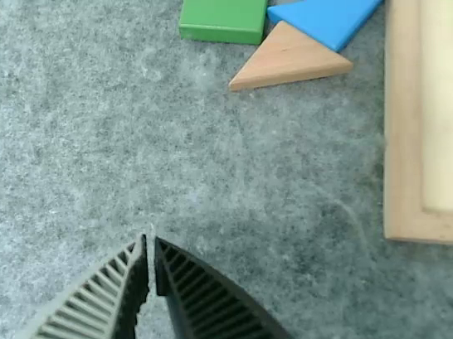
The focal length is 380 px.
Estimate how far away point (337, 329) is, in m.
0.085
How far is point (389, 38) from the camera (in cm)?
9.2
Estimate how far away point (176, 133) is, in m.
0.097
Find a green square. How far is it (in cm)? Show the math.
Pixel: (222, 18)
Edge pixels: (179, 22), (265, 22)
Size in pixels = 265 - 179 = 86 px
True size ≈ 2.2 cm
Depth = focal length · true size / size in pixels = 380 · 2.2 / 86 = 9.7 cm
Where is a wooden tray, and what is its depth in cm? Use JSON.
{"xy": [404, 123], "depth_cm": 8.6}
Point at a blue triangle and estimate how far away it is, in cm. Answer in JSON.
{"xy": [321, 16], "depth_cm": 9.4}
